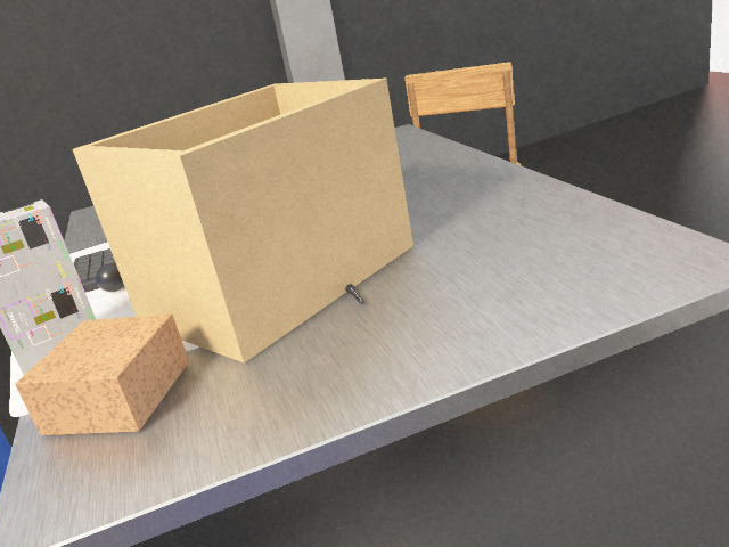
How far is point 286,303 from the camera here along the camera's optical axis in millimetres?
697

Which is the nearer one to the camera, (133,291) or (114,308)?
(133,291)

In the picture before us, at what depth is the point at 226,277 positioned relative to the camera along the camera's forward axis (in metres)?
0.63

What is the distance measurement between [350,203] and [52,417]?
376mm

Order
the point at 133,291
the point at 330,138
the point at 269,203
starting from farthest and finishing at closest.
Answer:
the point at 133,291
the point at 330,138
the point at 269,203

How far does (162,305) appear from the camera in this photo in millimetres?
728

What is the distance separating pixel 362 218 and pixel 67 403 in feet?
1.22

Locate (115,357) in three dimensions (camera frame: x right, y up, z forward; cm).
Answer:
(-22.9, -7.7, 59.8)

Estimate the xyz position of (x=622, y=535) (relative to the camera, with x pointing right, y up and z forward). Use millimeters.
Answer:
(591, -599, 1457)

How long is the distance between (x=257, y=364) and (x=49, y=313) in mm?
248

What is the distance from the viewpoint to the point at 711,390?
1.83 m

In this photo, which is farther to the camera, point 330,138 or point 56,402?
point 330,138

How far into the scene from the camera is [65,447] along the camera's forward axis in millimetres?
592

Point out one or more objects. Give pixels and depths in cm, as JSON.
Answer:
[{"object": "box", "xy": [104, 376], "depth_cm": 56.9}, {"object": "ball", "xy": [109, 278], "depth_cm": 87.7}]

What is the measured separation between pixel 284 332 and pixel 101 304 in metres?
0.31

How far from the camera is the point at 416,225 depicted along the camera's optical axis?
0.93m

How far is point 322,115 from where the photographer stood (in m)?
0.70

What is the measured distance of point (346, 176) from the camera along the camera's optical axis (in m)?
0.74
